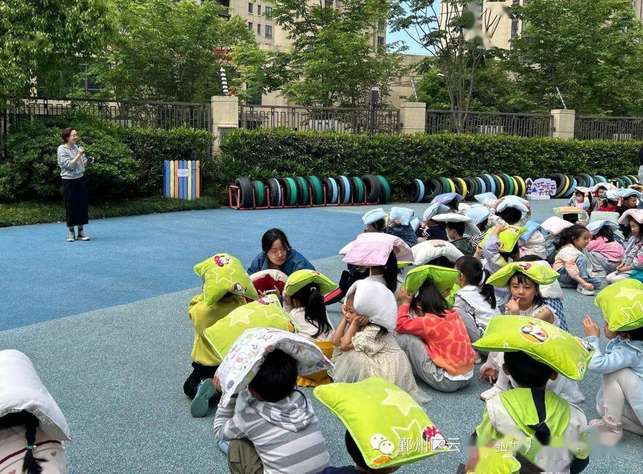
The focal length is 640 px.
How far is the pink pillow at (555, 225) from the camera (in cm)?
754.7
